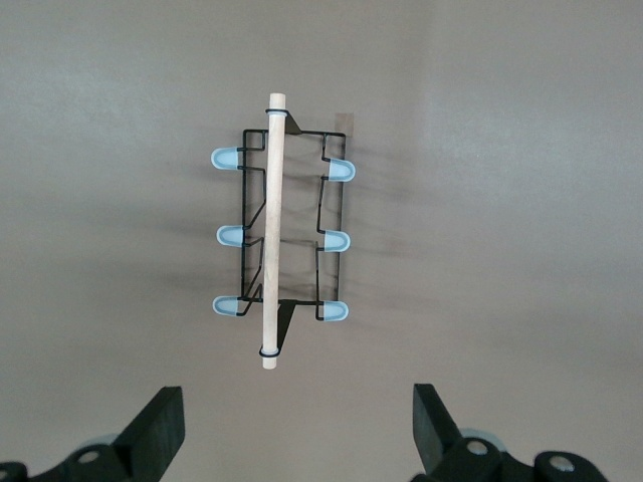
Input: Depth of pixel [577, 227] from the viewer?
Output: 0.516 metres
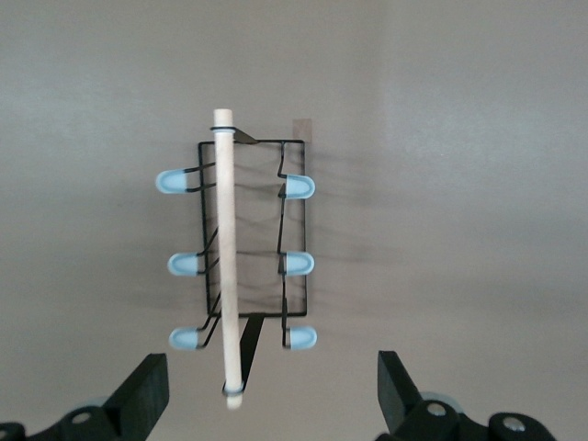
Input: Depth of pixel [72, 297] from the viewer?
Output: 0.481 metres
